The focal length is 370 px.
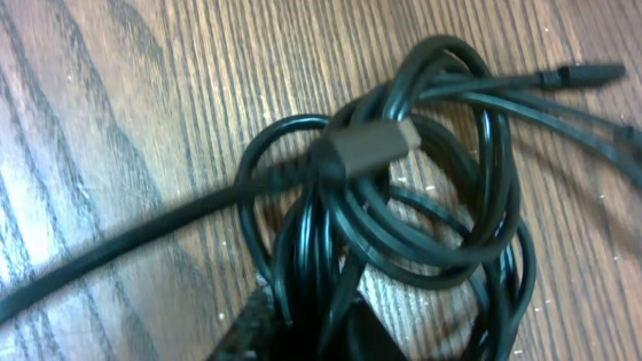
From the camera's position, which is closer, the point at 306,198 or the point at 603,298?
the point at 306,198

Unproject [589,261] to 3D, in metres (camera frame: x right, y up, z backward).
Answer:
(0.103, -0.031, -0.143)

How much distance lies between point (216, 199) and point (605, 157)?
147mm

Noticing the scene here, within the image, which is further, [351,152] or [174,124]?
[174,124]

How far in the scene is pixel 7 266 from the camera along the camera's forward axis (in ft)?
0.34

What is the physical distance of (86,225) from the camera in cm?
10.9

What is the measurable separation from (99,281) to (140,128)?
47 mm

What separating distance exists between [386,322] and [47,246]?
106mm

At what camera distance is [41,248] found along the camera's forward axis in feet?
0.35

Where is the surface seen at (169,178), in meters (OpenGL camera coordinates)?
(-0.047, 0.001, -0.115)

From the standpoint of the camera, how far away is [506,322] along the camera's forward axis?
4.61 inches

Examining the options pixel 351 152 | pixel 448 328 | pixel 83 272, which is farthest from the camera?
pixel 448 328

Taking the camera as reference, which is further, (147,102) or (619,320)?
(619,320)

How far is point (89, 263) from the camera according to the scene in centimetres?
10.6

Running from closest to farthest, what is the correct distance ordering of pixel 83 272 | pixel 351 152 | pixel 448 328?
pixel 351 152, pixel 83 272, pixel 448 328

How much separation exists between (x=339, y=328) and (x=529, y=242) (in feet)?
0.29

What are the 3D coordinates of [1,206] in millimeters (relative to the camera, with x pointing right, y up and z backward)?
(-91, -8, -105)

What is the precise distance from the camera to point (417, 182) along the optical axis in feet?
0.43

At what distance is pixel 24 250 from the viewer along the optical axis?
10.4cm

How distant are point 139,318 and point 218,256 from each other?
0.03m

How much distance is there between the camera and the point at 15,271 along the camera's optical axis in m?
0.10

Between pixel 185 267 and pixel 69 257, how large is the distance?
0.03 m

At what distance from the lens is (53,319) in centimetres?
10.4
